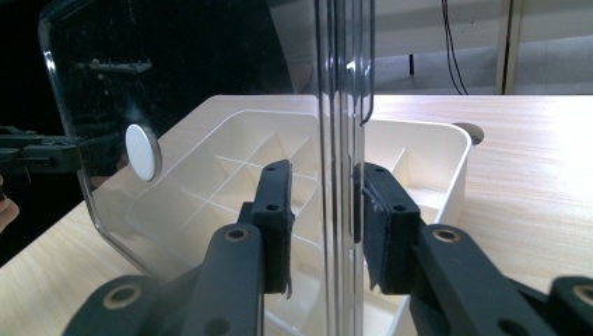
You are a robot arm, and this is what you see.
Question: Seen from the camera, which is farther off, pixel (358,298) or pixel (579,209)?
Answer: Pixel (579,209) is further.

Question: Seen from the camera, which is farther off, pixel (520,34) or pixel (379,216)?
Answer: Pixel (520,34) is further.

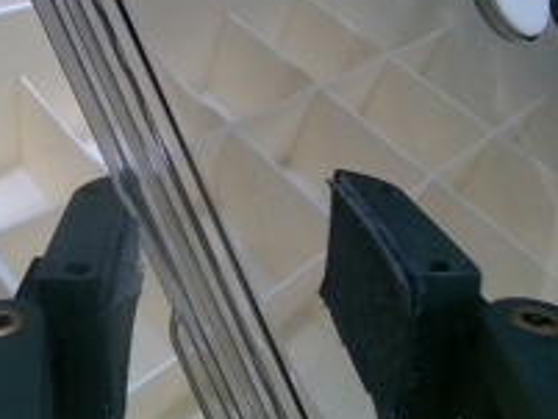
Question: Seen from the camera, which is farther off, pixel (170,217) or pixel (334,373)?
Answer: Pixel (334,373) is further.

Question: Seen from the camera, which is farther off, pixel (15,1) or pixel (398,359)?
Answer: Pixel (15,1) is further.

